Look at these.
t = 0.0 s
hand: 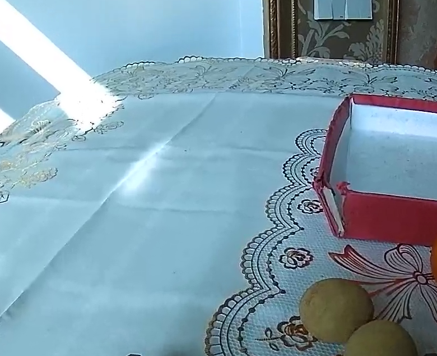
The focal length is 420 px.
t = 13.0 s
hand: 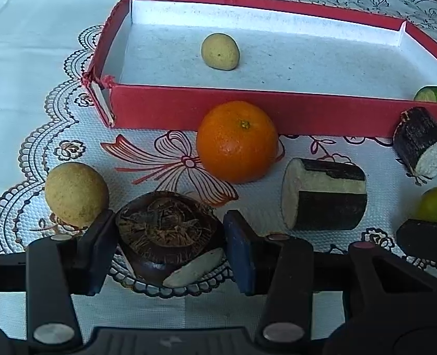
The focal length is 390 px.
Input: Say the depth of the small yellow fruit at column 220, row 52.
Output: About 28.9 cm
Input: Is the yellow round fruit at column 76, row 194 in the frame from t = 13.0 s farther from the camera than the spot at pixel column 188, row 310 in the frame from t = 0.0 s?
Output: No
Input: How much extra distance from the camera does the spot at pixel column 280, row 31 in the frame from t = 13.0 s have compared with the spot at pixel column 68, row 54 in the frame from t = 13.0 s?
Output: About 8.8 cm
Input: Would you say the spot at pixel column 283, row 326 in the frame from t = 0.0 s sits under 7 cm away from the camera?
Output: No
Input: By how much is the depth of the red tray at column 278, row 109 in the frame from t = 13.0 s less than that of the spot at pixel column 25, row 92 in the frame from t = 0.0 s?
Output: 56.9 cm
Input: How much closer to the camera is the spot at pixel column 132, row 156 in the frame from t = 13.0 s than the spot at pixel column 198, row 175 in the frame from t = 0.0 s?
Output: 10.5 cm
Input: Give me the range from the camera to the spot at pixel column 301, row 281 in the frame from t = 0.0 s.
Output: About 20.2 cm
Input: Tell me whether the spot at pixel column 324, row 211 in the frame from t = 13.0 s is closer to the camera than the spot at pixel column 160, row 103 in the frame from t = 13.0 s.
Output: Yes
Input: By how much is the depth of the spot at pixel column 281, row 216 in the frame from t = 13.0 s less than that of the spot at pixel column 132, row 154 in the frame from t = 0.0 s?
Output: 17.2 cm
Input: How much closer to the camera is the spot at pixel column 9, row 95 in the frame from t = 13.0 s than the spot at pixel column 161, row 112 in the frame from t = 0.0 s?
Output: 23.3 cm
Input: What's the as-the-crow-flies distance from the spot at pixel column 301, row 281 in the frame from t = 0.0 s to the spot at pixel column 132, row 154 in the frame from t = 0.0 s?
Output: About 21.7 cm
